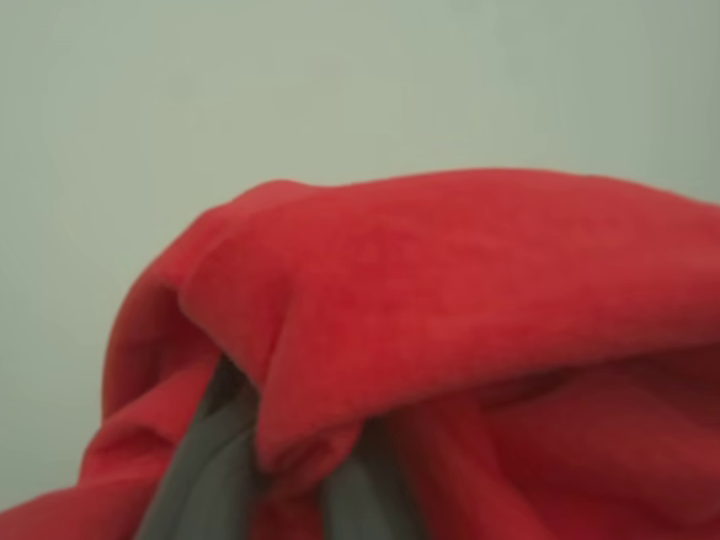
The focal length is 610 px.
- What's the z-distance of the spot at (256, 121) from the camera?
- around 46.6cm
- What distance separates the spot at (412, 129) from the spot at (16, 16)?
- around 30.7cm
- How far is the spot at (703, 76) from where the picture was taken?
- around 49.9cm
